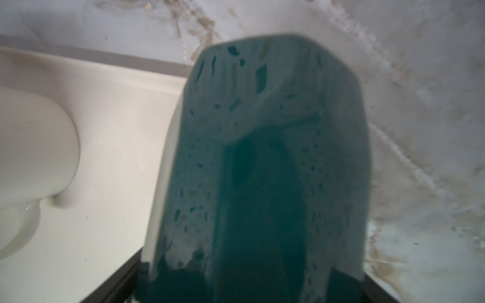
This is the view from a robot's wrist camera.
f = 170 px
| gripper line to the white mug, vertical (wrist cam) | 4 centimeters up |
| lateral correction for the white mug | left |
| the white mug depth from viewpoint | 12 centimeters |
